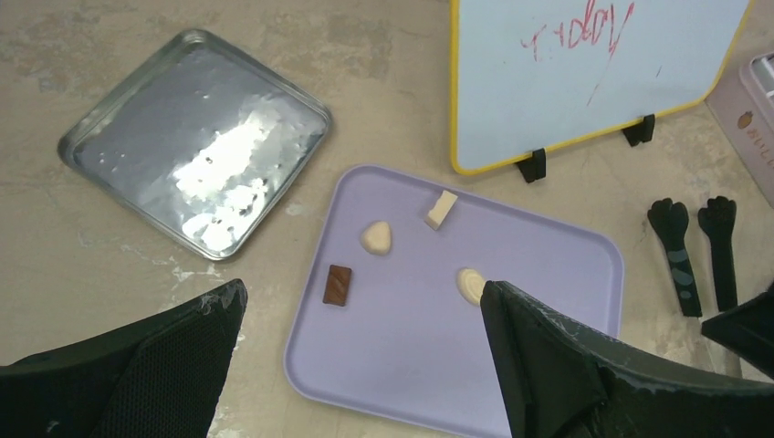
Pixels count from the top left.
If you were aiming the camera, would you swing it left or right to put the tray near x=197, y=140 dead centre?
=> left
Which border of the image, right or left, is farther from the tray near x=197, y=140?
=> right
